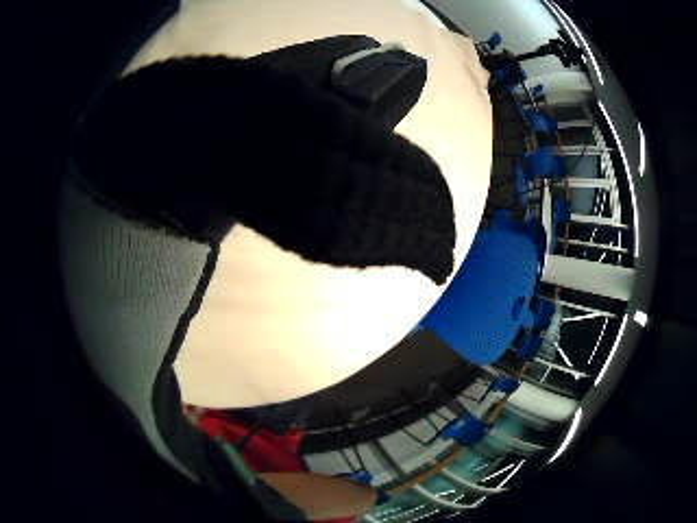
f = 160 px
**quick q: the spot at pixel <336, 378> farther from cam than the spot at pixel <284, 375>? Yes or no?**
yes

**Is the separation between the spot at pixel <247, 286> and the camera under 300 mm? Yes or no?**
yes

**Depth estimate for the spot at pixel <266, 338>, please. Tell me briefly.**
Approximately 134 mm.

